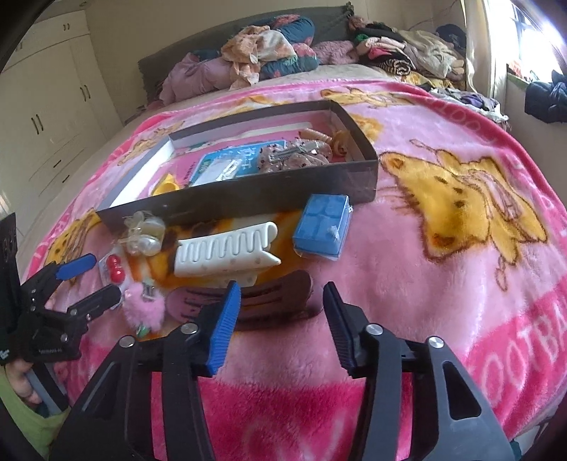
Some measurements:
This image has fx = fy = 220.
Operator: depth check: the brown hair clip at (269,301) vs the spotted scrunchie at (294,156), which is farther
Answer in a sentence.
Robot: The spotted scrunchie is farther.
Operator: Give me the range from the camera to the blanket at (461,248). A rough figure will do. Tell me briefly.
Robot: 0.11m, roughly.
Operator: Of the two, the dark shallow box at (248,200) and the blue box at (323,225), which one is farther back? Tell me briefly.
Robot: Farther: the dark shallow box
